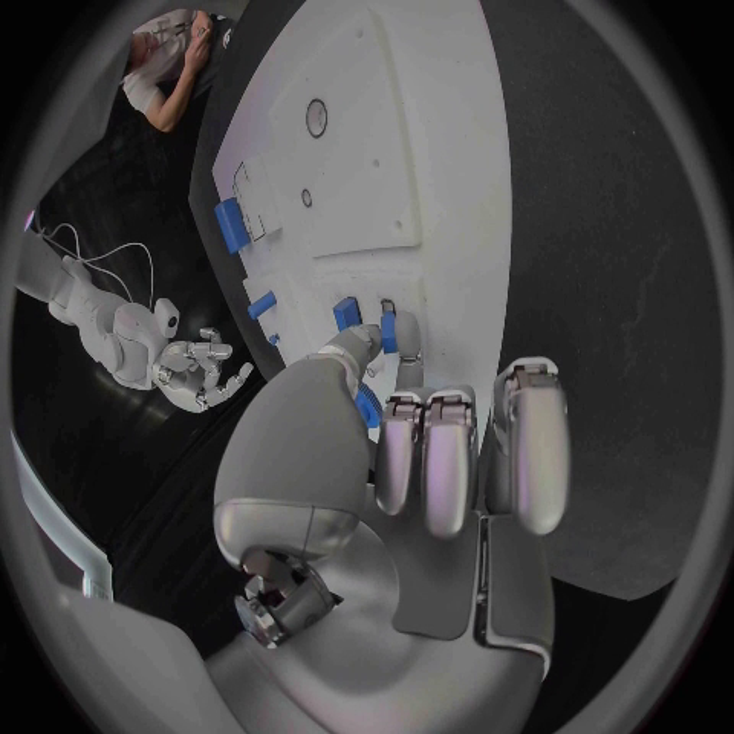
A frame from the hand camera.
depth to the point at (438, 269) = 115 mm
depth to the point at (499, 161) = 66 mm
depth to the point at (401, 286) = 129 mm
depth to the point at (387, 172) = 95 mm
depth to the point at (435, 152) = 80 mm
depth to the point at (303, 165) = 123 mm
